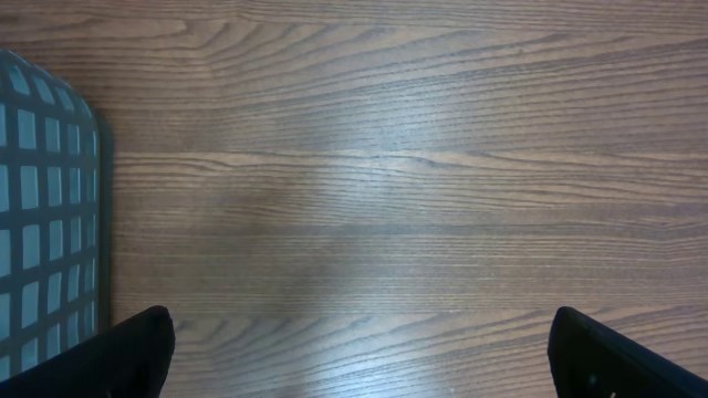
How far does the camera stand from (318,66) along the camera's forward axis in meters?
0.345

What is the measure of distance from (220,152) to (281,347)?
0.201 metres

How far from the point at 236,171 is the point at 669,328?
1.593 feet

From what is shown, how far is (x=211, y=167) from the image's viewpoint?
0.343m

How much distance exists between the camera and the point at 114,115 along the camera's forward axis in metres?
0.335

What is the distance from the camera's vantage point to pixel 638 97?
36.8 cm

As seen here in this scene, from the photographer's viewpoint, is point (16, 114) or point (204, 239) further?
point (204, 239)

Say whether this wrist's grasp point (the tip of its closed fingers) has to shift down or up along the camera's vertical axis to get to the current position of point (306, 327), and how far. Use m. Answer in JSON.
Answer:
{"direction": "down", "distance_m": 0.094}

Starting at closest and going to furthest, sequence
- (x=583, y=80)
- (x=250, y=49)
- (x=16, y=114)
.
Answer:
(x=16, y=114) < (x=250, y=49) < (x=583, y=80)

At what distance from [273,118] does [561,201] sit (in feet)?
0.991

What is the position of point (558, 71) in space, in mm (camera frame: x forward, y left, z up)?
(361, -206, 130)

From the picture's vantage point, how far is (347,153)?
351mm

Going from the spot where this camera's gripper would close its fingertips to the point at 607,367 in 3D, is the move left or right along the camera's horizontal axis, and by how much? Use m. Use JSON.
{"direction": "right", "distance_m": 0.051}

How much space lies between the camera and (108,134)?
1.098 feet

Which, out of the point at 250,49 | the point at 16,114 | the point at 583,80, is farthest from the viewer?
the point at 583,80

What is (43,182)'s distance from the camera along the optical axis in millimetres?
228

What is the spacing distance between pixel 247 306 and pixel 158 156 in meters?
0.168

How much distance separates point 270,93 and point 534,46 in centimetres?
26.7

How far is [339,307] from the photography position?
35.9cm

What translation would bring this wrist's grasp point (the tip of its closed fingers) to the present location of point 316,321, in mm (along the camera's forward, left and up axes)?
(263, 37, -87)

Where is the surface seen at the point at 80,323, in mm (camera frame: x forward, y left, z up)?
(276, 213, -96)

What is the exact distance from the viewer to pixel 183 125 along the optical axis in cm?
33.9

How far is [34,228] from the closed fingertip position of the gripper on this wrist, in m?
0.234

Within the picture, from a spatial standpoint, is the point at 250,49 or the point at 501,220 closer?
the point at 250,49

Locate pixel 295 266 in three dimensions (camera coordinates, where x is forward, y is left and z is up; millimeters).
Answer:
(354, 58, -66)

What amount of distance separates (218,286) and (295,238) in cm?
8.9

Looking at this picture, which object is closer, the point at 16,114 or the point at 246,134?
the point at 16,114
